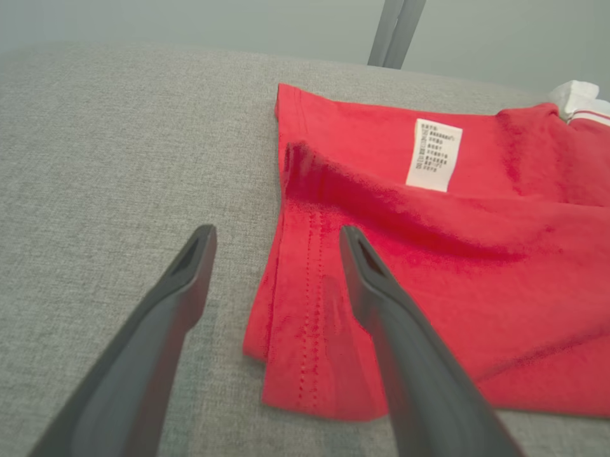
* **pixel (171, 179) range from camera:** 6.7 in
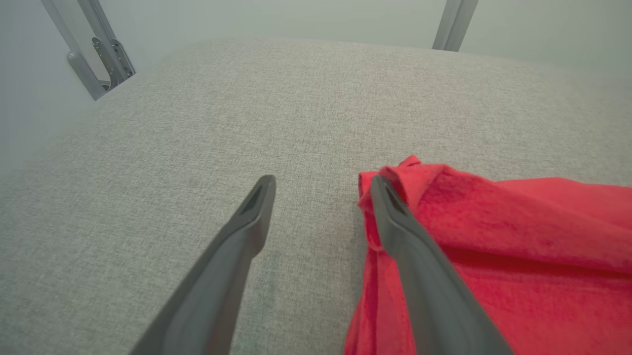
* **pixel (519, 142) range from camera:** 7.7 in
